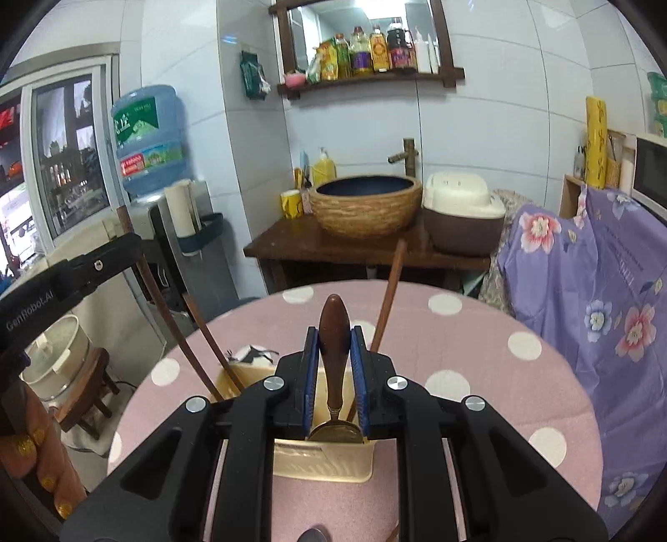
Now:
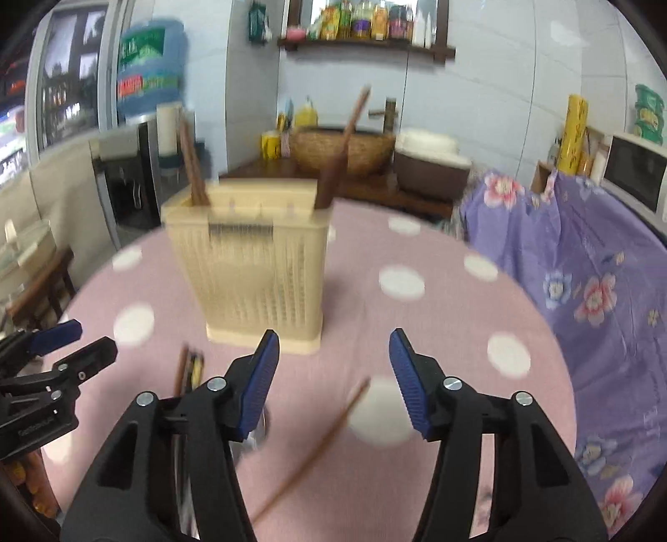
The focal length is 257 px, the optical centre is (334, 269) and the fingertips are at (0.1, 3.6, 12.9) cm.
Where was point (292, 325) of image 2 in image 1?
[344, 470]
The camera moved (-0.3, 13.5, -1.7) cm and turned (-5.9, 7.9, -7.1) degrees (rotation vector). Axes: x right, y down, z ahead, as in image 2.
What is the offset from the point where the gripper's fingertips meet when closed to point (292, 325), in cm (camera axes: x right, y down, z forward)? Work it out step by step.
Same point in image 1: (344, 470)
Lens distortion: too large to triangulate
Depth by eye ≈ 24.5 cm
Right of the camera ≈ -4.1 cm
Down from the camera ≈ 5.5 cm
Offset = (right, down, depth) − fingertips = (-4.1, 5.5, 24.5) − (0.1, 3.6, 12.9) = (-4.2, 1.9, 11.6) cm
Is that point where the fingertips would close? no
